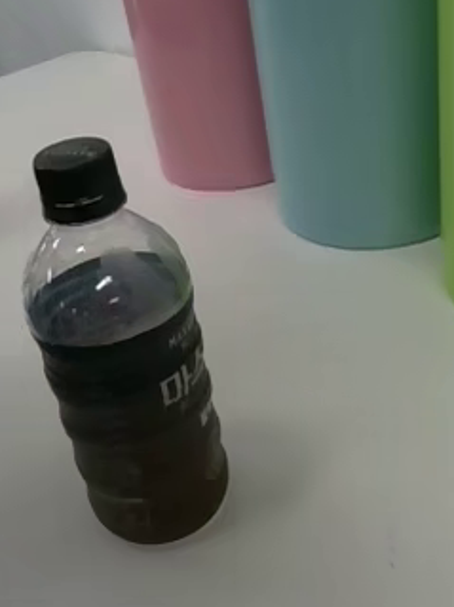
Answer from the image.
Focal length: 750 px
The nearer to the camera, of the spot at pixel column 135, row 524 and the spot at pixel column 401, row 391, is the spot at pixel column 135, row 524.
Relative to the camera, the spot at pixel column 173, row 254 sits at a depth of 292 mm.
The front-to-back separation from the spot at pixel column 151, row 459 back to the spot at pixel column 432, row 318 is 145 mm.
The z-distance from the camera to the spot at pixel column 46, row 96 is 967 mm.
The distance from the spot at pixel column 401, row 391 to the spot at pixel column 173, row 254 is 177 mm.
